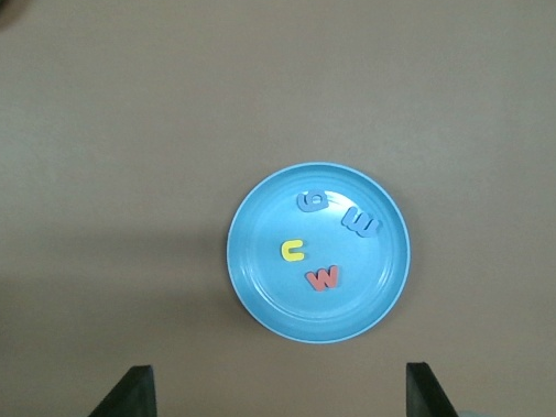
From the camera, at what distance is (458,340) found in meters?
0.469

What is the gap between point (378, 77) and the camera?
467 mm

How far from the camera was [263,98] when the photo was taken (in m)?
0.480

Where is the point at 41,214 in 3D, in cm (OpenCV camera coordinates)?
(-27.1, 0.7, 50.8)

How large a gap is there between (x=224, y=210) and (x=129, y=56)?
0.203 metres

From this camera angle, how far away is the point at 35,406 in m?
0.518

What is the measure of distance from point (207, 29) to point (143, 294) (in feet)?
1.014

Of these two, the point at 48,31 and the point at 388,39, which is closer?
the point at 388,39

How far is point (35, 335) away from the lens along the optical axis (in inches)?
20.27

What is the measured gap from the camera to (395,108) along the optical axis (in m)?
0.466

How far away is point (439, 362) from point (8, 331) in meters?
0.504

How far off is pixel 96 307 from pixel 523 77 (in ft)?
1.805

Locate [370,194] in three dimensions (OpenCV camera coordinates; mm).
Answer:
(101, -16, 461)

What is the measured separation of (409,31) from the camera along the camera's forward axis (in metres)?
0.462

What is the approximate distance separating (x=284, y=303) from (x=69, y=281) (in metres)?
0.251

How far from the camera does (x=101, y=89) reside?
19.53 inches

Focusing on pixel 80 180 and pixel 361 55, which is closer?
pixel 361 55

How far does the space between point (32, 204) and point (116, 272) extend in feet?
0.407

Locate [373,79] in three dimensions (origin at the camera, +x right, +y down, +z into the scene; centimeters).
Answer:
(10.6, -14.3, 46.7)

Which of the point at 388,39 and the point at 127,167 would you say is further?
the point at 127,167

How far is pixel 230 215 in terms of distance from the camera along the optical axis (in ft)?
1.601
